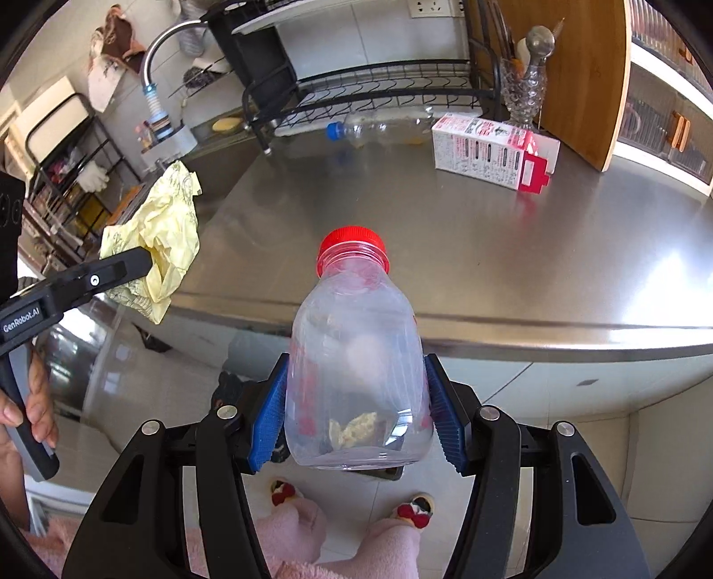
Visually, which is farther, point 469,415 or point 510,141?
point 510,141

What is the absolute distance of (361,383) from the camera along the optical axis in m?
0.086

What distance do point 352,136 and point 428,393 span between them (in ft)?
1.252

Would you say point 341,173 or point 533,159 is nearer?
point 533,159

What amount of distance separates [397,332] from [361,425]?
36 mm

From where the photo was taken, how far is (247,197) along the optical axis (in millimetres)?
379

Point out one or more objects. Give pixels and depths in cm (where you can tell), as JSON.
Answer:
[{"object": "red cap", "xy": [352, 243], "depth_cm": 14.4}, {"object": "rack", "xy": [379, 89]}, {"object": "clear bottle", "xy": [357, 370]}]

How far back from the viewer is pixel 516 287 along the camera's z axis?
0.205 metres

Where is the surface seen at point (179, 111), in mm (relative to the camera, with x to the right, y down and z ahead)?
(-569, -587, 601)

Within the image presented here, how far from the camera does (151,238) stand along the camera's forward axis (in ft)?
0.396

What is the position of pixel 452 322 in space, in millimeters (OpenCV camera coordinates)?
(76, 23, 205)

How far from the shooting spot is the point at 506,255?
0.224 metres

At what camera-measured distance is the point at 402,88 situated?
1.346ft

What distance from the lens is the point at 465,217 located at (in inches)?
10.18

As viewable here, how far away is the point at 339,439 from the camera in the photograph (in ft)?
0.245

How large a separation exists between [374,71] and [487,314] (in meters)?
0.578

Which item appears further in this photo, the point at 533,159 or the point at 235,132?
the point at 235,132

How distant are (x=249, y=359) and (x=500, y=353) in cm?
56.6
